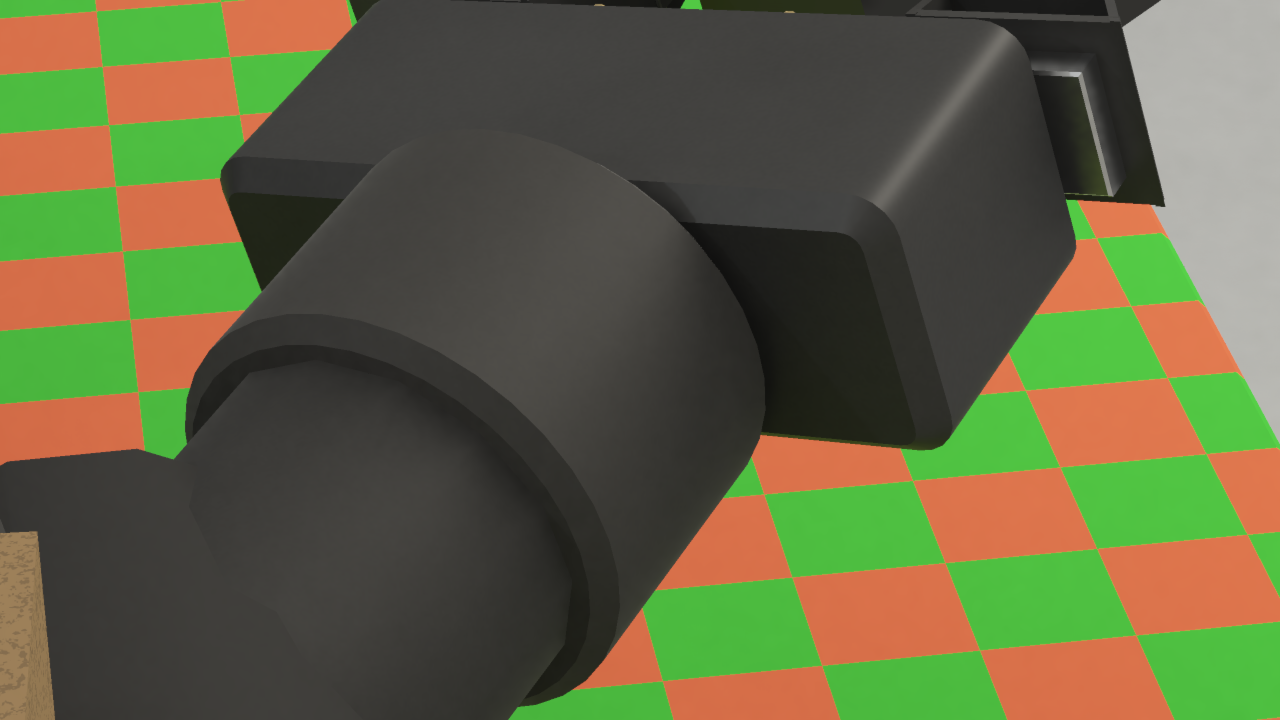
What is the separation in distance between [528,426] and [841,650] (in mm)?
269

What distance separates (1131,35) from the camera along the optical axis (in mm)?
3023

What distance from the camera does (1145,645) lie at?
83.5 cm

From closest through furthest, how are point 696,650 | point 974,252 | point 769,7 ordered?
1. point 974,252
2. point 769,7
3. point 696,650

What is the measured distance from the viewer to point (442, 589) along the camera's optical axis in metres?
0.564

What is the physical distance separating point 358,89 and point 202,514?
115 millimetres

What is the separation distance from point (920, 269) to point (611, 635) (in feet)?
0.218

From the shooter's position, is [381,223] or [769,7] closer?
[381,223]

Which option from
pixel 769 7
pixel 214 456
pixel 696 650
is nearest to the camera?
pixel 214 456

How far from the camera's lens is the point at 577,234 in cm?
59.5

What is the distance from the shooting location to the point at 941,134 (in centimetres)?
60.5

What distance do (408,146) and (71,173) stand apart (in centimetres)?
39.9

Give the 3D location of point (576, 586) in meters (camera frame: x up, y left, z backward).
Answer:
(-0.031, 0.009, -0.586)

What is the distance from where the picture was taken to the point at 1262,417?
90.8 cm

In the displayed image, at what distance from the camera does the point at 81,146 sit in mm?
1015

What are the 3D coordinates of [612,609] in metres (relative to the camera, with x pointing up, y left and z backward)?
(-0.034, 0.004, -0.589)

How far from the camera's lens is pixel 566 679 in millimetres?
601

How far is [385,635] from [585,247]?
0.225 feet

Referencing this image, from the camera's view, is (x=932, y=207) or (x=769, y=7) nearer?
(x=932, y=207)

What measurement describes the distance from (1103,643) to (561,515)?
10.94 inches

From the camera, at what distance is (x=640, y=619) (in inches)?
33.22

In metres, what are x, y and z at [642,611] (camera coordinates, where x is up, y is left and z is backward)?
(-0.049, 0.000, -0.846)

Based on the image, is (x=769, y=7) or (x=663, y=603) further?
(x=663, y=603)
